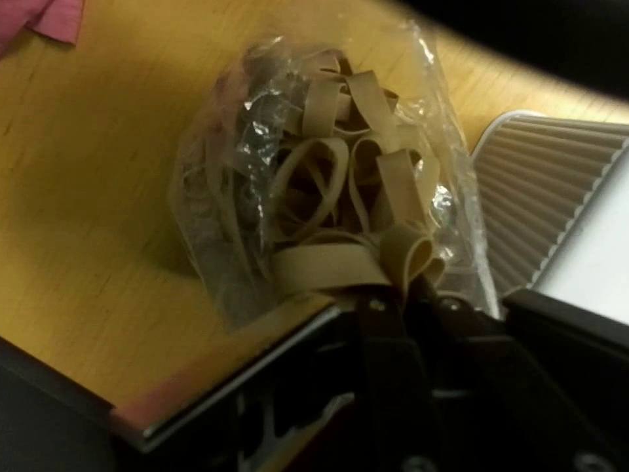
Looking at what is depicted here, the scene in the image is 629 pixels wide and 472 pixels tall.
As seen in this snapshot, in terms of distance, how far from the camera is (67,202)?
37.8cm

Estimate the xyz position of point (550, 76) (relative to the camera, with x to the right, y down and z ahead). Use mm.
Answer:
(159, -108, 327)

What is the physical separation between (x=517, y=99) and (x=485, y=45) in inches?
1.69

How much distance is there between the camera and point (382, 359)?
100mm

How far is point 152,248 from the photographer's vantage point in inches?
14.99

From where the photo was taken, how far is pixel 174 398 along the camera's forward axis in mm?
93

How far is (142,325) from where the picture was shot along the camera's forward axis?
39.6 centimetres

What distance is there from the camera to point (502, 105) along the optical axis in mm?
334

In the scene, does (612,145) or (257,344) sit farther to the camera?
(612,145)

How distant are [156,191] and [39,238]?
10.8 centimetres

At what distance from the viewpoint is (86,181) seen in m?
0.373

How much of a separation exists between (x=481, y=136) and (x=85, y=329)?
0.348m

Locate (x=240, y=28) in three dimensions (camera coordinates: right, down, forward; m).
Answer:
(-0.053, -0.147, 0.340)

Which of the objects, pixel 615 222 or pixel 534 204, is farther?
pixel 534 204

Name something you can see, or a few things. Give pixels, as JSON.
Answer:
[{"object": "plastic bag", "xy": [260, 151]}, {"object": "rubber bands", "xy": [329, 267]}]

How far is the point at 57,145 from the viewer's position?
1.211 ft

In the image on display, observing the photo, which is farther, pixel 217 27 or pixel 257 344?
pixel 217 27

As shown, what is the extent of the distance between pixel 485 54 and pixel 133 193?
0.275 metres
